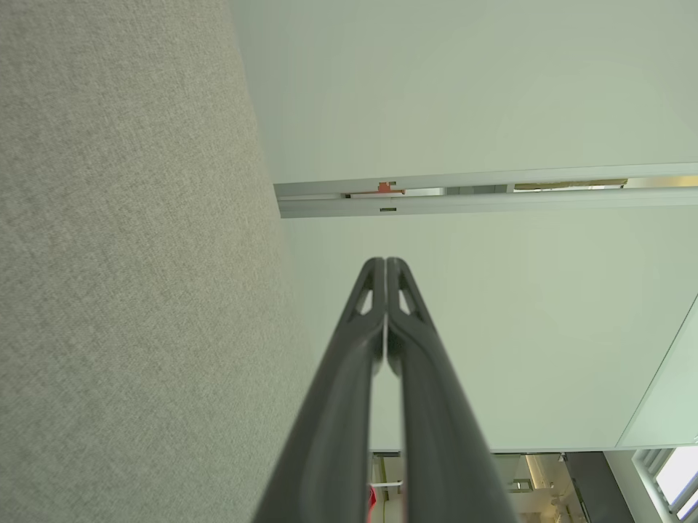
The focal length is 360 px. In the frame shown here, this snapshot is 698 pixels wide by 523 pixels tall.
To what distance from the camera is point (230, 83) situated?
317 mm

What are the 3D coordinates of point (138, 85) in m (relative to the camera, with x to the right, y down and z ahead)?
(-0.118, -0.100, 0.201)

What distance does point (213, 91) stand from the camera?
28.4 cm

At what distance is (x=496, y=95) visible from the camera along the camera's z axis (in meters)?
0.608

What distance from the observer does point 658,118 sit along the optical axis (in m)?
0.596

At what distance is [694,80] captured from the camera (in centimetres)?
55.4

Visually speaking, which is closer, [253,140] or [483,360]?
[253,140]

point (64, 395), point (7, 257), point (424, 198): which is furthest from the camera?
point (424, 198)

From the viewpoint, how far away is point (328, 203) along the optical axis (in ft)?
2.491

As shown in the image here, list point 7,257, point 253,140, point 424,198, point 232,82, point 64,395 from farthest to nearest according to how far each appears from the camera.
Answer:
point 424,198
point 253,140
point 232,82
point 64,395
point 7,257

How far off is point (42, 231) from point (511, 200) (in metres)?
0.751

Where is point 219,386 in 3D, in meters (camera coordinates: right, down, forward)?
(-0.097, 0.094, 0.277)

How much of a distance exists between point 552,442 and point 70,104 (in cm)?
149.4

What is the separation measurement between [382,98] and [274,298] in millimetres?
438

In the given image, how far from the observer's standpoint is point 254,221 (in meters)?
0.349

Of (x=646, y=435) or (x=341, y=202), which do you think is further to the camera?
(x=646, y=435)

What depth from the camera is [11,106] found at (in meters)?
0.135

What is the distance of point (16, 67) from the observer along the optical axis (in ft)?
0.449

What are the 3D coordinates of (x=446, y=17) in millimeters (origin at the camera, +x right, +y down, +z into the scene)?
(160, -403, 551)

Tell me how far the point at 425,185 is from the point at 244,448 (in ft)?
1.875

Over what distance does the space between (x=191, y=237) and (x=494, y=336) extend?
2.915 feet

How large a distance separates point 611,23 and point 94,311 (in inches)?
30.64

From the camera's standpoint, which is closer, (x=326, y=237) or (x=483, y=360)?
(x=326, y=237)
